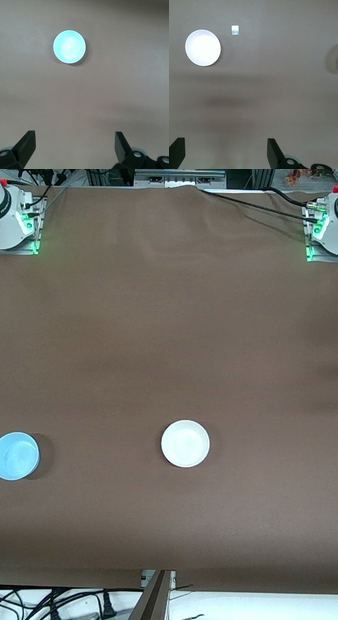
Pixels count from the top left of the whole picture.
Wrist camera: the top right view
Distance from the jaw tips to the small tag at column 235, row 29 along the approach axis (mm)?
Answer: approx. 357 millimeters
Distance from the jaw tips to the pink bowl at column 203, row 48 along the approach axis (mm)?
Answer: approx. 365 millimeters
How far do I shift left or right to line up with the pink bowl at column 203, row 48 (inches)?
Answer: 4.3 inches to the left
